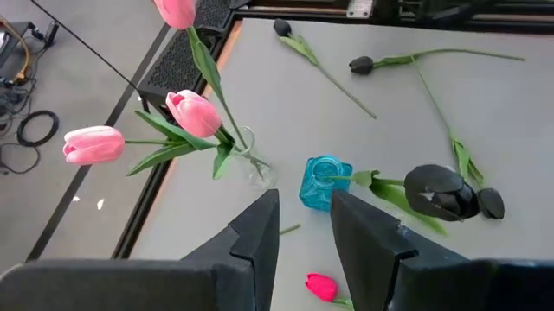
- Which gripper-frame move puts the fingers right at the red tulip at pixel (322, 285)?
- Right: 5.1 centimetres, down: 25.0 centimetres, forward: 21.6 centimetres
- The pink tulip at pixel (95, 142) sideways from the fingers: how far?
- Left: 16.6 centimetres
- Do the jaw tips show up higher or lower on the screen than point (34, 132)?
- Lower
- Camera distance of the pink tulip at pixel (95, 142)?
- 23.6 centimetres
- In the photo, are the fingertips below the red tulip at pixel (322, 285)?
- No
